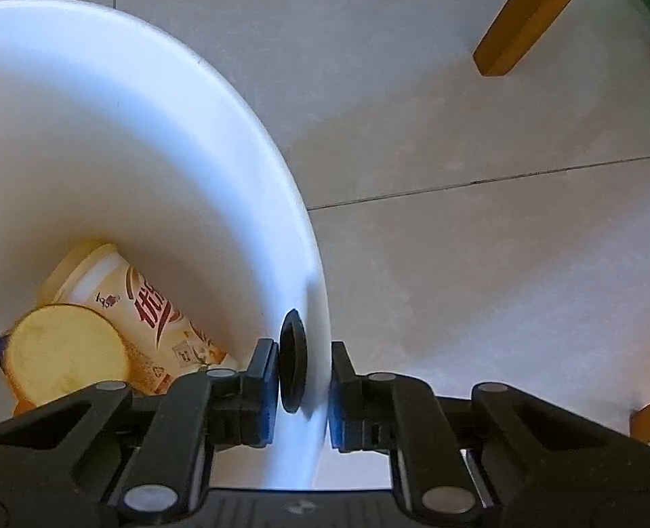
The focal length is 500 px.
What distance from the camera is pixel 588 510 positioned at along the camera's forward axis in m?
0.053

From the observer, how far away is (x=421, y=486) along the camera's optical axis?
0.062 m

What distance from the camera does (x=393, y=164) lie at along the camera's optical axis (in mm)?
552

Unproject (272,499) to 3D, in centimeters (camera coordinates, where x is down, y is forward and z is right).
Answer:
(3.1, 6.0, -0.7)

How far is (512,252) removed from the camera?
1.765 ft

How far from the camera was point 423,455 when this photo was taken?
69 mm

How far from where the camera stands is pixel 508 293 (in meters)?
0.522

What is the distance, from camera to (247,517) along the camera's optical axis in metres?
0.056

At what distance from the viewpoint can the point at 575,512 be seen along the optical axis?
0.175ft

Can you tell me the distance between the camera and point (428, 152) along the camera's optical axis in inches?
22.32
